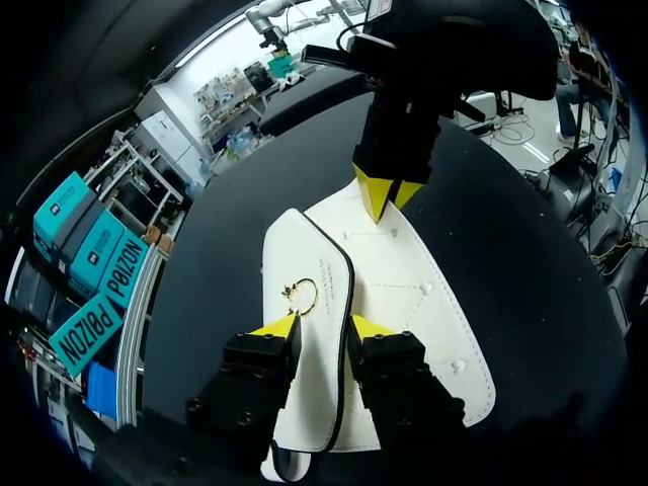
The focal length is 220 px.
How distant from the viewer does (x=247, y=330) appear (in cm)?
21.3

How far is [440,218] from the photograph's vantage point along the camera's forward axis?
183 millimetres

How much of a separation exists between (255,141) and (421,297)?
163.86 inches

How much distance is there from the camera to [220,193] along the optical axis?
52.4 centimetres

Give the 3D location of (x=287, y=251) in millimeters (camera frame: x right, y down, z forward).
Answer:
(-30, 8, 173)

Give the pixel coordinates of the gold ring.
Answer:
(301, 296)

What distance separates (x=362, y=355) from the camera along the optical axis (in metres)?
0.072

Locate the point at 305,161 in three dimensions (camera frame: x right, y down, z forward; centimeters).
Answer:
(-3.4, -15.0, 38.2)

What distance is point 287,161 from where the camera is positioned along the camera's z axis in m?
0.421

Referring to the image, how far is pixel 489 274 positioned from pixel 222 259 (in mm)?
353

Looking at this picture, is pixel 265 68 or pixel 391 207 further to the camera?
pixel 265 68

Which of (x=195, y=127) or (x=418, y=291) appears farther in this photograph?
(x=195, y=127)

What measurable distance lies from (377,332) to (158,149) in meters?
4.316

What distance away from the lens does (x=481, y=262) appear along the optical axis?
140mm

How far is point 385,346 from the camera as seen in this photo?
74 millimetres

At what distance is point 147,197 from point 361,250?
3585 millimetres

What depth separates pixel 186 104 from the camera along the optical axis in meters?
3.467

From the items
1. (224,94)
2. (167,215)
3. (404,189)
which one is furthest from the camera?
(224,94)
